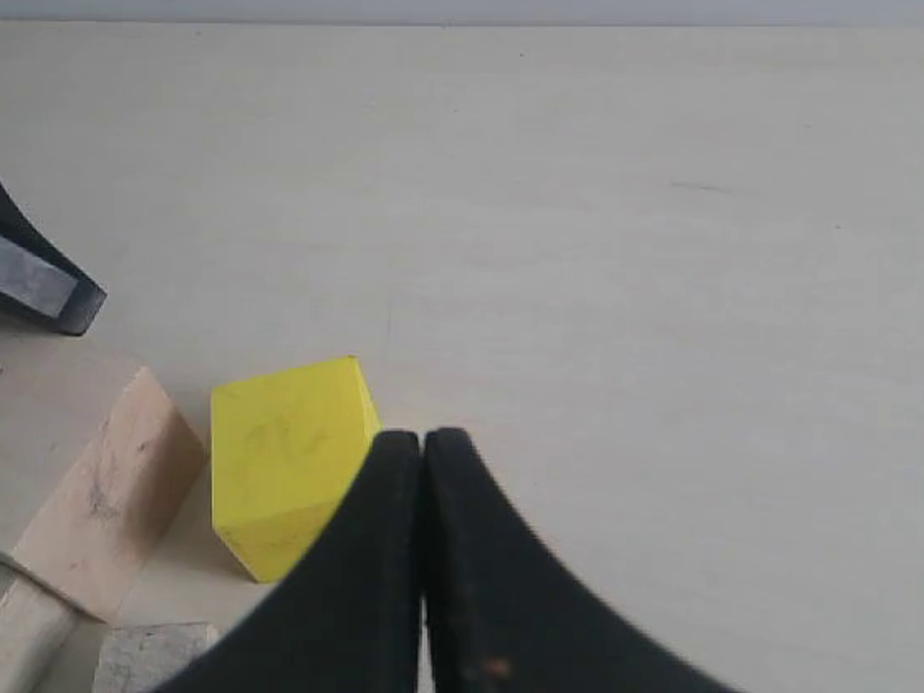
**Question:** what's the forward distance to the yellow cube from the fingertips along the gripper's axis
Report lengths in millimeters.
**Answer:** About 168 millimeters along the axis.

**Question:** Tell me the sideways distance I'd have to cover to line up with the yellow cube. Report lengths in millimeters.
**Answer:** Should be 44 millimeters left.

